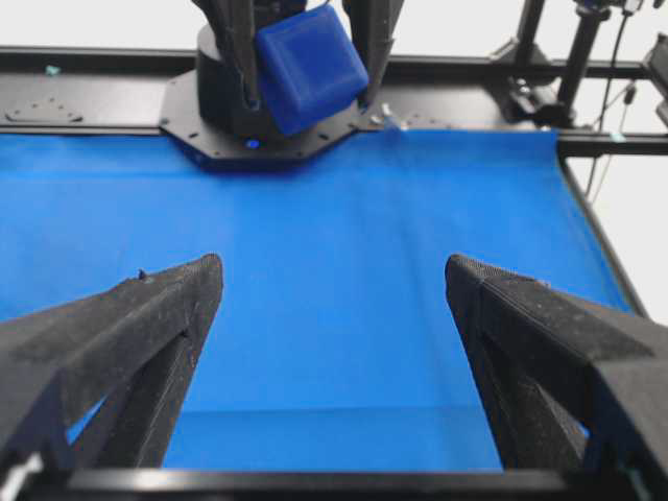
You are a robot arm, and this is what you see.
### How far away does the block @ (311, 65) sit from the point where this was shot, in millimeters?
362

### Estimate how far from the lens point (523, 113) is. I need it in millimeters.
769

### Please verify whether the lens is less than 710 millimetres from point (282, 306). Answer yes or no.
yes

### Give me the range from the camera to point (526, 453). I need it in millimeters.
122

### Please determine whether point (566, 158) is closer to the camera than point (658, 407). Answer yes or no.
no

### Would you say point (399, 449) or point (294, 280) is farther from the camera?
point (294, 280)

### Find the distance between point (399, 449) and the block @ (311, 65). I need it in millimeters.
248

### What is the distance between point (294, 280) and point (566, 158), measured point to point, in millimeters?
340

